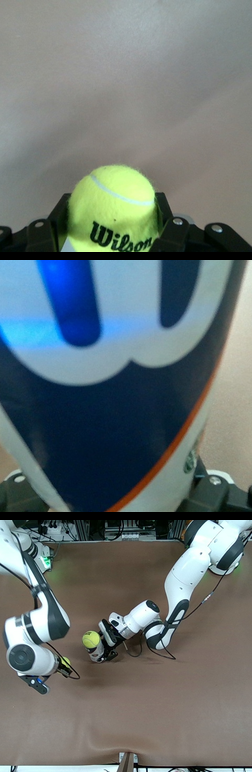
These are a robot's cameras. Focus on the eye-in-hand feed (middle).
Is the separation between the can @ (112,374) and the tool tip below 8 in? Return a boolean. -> true
